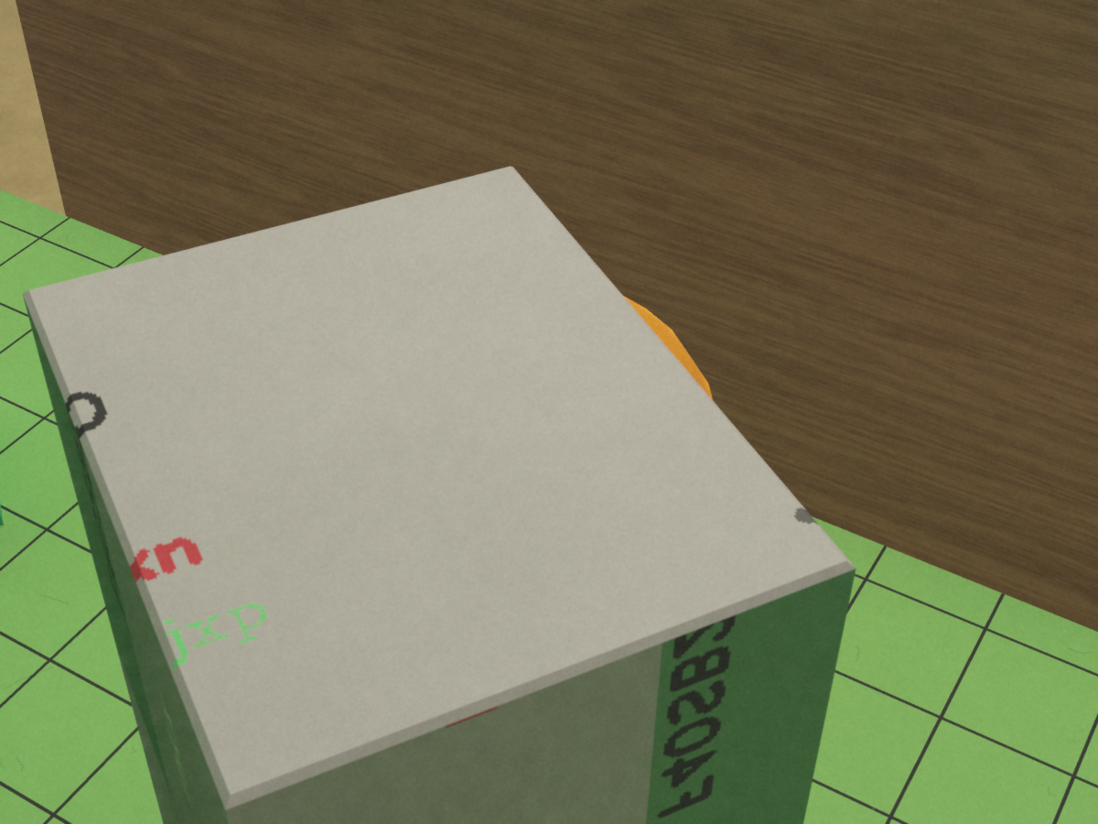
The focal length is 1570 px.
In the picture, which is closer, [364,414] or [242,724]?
[242,724]

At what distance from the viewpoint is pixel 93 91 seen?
2.044 ft

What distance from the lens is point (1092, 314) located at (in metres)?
0.446

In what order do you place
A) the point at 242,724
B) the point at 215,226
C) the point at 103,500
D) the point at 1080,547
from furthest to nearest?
1. the point at 215,226
2. the point at 1080,547
3. the point at 103,500
4. the point at 242,724

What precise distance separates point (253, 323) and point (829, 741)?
0.563ft

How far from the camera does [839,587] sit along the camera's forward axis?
0.165m

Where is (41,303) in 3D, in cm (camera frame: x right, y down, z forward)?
(-6.3, -1.3, 19.4)

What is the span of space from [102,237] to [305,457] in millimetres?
289

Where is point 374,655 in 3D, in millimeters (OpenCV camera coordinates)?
(-17, 24, 153)

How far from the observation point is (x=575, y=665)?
6.02 inches

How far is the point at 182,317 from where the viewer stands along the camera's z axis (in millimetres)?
193

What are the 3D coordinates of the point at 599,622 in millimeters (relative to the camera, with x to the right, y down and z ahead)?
(5, 21, 157)

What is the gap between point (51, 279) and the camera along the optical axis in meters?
0.426

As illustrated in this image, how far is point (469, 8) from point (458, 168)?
62mm

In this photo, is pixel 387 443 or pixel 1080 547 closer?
pixel 387 443

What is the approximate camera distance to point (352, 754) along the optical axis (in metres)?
0.145

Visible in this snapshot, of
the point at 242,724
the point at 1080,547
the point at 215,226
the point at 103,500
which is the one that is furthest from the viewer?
the point at 215,226

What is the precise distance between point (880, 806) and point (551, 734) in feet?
0.543

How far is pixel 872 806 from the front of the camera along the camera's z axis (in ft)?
0.996

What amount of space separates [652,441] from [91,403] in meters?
0.065

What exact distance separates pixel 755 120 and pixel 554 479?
0.316 metres

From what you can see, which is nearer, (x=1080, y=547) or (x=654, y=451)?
(x=654, y=451)

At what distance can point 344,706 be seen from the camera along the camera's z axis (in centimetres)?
14.9
